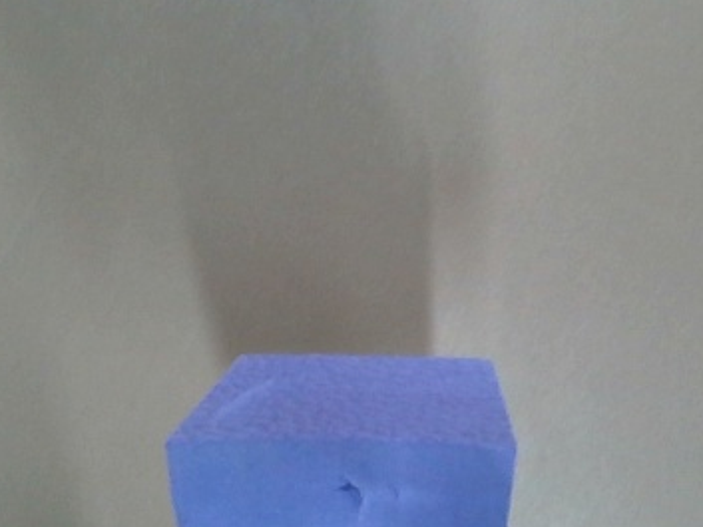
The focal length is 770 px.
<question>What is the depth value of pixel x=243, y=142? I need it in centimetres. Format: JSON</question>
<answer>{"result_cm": 23.8}</answer>
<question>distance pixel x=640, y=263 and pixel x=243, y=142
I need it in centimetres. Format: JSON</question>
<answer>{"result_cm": 12.8}</answer>
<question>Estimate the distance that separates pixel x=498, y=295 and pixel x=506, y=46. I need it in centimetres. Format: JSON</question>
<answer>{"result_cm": 7.5}</answer>
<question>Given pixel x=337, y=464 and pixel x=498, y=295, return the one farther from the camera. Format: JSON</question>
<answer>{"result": "pixel x=498, y=295"}</answer>
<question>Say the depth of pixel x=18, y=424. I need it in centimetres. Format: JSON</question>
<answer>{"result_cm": 25.3}</answer>
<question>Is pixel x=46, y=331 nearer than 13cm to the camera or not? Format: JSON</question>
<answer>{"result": false}</answer>
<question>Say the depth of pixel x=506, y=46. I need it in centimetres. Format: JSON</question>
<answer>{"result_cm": 23.0}</answer>
